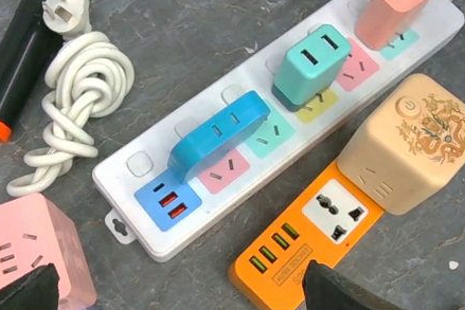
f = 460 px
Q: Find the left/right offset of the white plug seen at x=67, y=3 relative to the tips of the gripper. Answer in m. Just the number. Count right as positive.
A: -0.082
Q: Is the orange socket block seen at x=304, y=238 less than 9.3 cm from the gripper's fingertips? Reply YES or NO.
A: NO
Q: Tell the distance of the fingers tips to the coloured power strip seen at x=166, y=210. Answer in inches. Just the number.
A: 6.2
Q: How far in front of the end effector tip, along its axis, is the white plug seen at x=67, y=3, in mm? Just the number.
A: 240
